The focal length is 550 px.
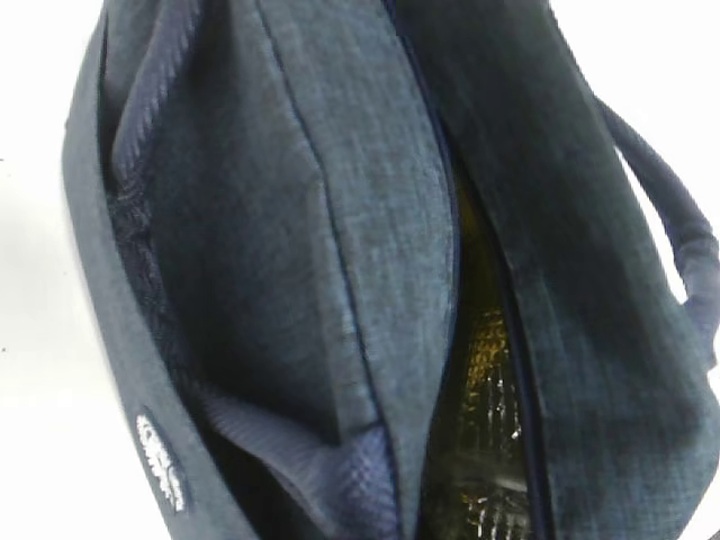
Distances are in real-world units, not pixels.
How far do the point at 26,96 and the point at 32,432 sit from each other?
16.1 cm

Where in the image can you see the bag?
[282, 225]

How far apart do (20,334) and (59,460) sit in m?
0.062

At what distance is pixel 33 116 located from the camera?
0.271 meters

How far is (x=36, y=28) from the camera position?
27.5 cm

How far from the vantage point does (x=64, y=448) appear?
0.857 feet

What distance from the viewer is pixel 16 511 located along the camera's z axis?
255mm

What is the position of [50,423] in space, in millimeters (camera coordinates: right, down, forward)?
(-147, 79, 261)

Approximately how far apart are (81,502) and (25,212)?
5.50 inches

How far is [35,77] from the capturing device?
272mm

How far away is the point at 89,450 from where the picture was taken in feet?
0.878

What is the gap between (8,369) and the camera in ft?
0.850

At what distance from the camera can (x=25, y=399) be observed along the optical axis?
0.259m

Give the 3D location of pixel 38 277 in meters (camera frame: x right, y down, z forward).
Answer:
(-0.155, 0.011, 0.265)

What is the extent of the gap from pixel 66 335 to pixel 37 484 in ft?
0.225
